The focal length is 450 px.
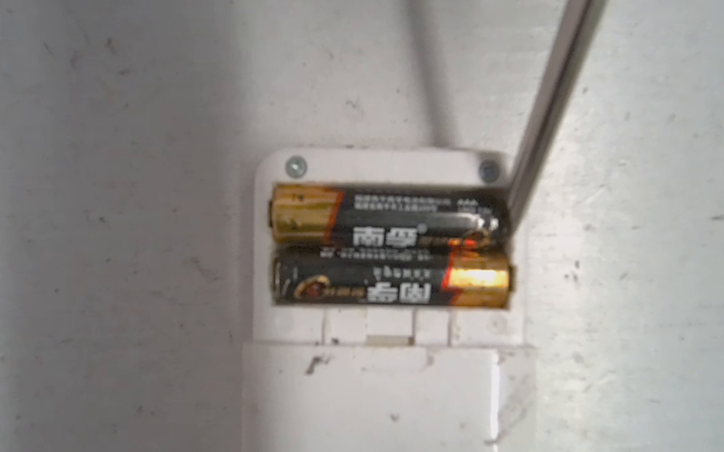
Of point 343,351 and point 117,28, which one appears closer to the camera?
point 343,351

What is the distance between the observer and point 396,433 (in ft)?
0.25

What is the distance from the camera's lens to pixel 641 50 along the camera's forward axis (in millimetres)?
97

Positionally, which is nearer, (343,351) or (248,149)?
(343,351)

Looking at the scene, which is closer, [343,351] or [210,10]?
[343,351]

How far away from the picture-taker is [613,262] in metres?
0.10

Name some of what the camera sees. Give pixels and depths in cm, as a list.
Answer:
- white rounded-rectangle remote control [387, 421]: 7.7 cm

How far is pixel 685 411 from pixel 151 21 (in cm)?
13.9

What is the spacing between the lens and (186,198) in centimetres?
9.8

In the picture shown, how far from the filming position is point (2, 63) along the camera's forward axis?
0.10 meters

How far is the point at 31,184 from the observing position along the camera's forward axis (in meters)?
0.10

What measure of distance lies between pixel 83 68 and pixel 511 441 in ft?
0.37

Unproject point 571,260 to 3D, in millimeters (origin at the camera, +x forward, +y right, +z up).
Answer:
(96, 45, -7)

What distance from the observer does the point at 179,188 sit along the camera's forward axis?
0.10 metres

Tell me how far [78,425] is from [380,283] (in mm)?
77

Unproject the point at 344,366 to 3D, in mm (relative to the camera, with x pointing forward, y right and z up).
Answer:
(77, -3, -23)

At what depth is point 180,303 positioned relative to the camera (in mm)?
98

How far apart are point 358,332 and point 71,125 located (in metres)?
0.08
